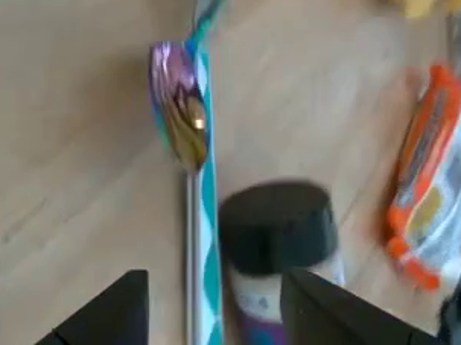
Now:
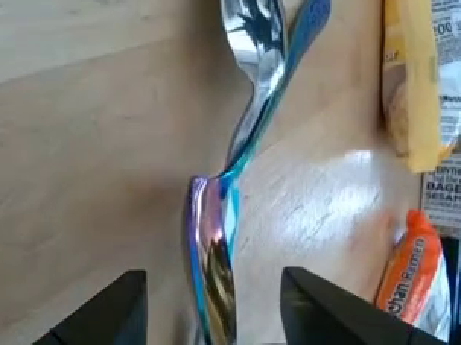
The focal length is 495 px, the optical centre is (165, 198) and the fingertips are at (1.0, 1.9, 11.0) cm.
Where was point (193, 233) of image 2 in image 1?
[158, 86]
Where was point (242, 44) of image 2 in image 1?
out of view
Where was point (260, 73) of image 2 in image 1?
out of view
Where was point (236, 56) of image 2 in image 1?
out of view
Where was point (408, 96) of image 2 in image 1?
out of view
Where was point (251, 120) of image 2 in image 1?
out of view
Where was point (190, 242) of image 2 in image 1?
[159, 91]
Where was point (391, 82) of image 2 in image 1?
out of view
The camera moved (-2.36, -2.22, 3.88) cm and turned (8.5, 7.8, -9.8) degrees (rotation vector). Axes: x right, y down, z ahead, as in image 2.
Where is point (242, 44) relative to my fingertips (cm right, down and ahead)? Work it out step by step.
Match in image 1: out of view, so can't triangulate
Estimated depth ~ 13.1 cm
Right of the camera = (x - centre x) * depth / focal length = (242 - 165) * 13.1 / 495 = 2.0 cm
Down from the camera = (y - centre y) * depth / focal length = (44 - 198) * 13.1 / 495 = -4.1 cm
Offset = (right, down, depth) - fingertips = (2.0, -4.1, 13.1) - (1.0, 1.9, 11.0) = (1.0, -6.0, 2.1) cm
Would closing now pinch that exact spot? no
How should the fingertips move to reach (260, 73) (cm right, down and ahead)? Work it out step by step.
Match in image 1: out of view, so can't triangulate
Estimated depth ~ 13.9 cm
Right of the camera = (x - centre x) * depth / focal length = (260 - 165) * 13.9 / 495 = 2.7 cm
Down from the camera = (y - centre y) * depth / focal length = (73 - 198) * 13.9 / 495 = -3.5 cm
Offset = (right, down, depth) - fingertips = (2.7, -3.5, 13.9) - (1.0, 1.9, 11.0) = (1.7, -5.4, 2.9) cm
Would closing now pinch that exact spot? no
